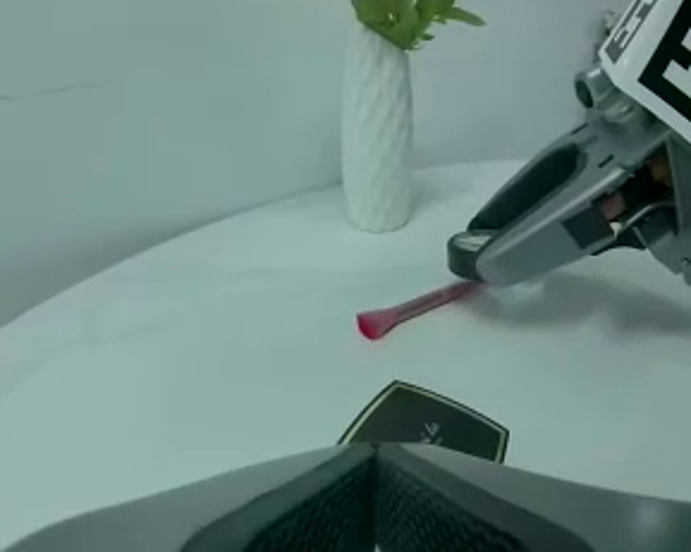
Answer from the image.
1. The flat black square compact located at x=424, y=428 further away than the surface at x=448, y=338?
no
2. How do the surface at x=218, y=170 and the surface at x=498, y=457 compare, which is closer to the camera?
the surface at x=498, y=457
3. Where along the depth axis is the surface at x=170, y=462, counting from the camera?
0.163 m
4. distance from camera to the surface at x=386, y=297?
0.271 m
